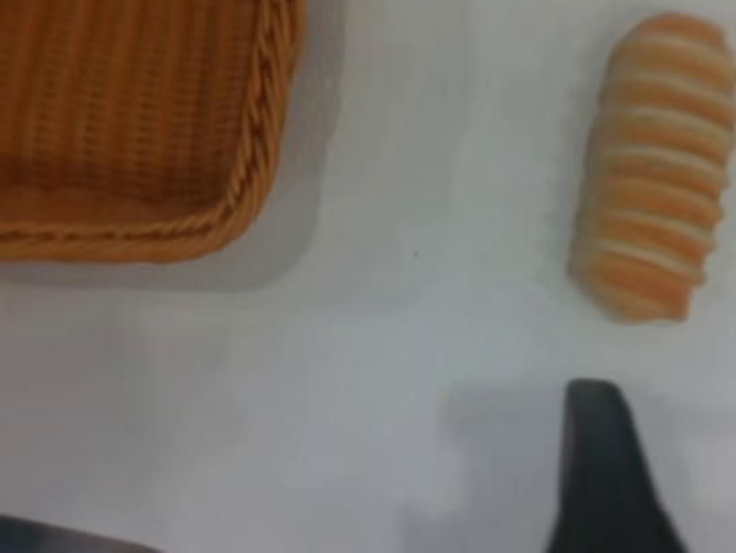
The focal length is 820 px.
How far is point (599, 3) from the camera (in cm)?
41.6
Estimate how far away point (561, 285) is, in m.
0.383
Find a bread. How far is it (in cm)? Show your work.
Pixel: (661, 204)
Endpoints: (630, 321), (683, 16)
Size in pixels = sqrt((683 - 630)**2 + (321 - 16)**2) = 310 px
True size ~ 14.4 cm
Distance = focal length * true size / size in pixels = 820 * 14.4 / 310 = 38.1 cm
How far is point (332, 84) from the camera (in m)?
0.403
